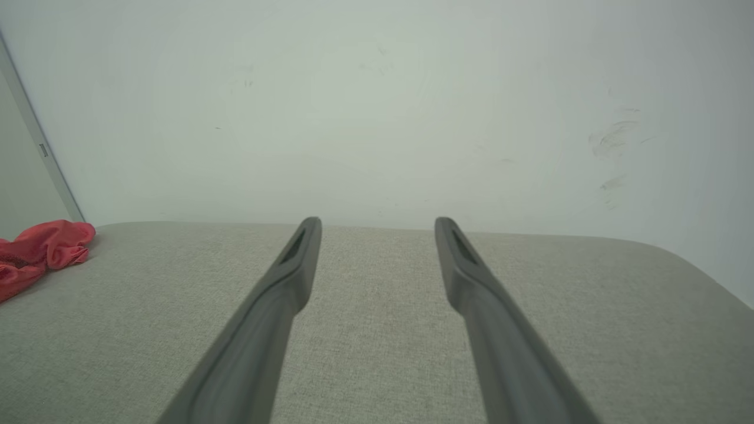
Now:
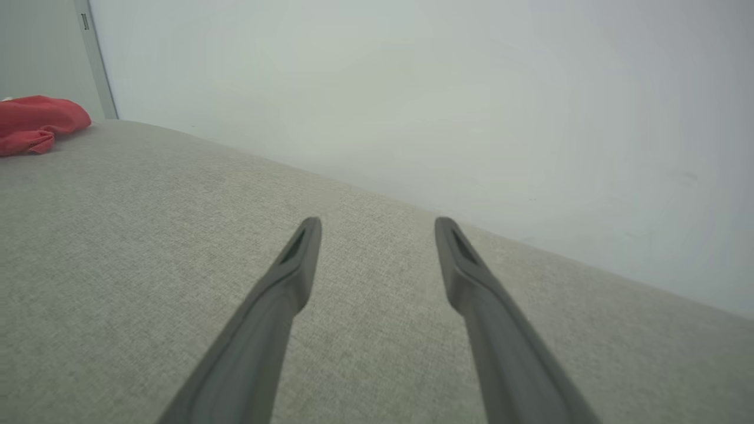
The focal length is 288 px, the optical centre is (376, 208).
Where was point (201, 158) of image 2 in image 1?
[197, 235]
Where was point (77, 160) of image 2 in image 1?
[113, 259]
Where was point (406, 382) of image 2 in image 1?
[344, 299]
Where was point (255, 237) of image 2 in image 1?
[256, 267]
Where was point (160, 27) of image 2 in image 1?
[118, 142]
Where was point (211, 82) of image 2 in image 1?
[173, 176]
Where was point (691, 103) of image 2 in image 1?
[490, 121]
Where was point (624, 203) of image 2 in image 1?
[479, 188]
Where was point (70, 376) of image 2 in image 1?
[199, 339]
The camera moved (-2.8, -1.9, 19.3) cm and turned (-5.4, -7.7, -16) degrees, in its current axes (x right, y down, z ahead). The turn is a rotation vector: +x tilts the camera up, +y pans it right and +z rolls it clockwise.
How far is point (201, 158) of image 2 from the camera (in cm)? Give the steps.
Match in image 1: (197, 235)
Lens distortion: small
With the camera's turn undone = (197, 235) rotated by (5.4, 7.7, 16) degrees = (249, 165)
Disparity in x = 249 - 201 = 48 px
Pixels from centre = 249 - 376 = -127 px
Depth = (focal length · move right - pixels from centre · move ahead) / disparity = (288 · (-2.8) - (-127) · 19.3) / 48 = (-806.4 - (-2451.1)) / 48 = 1644.7 / 48 = 34.3 cm
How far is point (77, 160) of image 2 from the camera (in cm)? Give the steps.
Match in image 1: (113, 259)
Lens distortion: too large to triangulate
Depth ≈ 29.7 cm
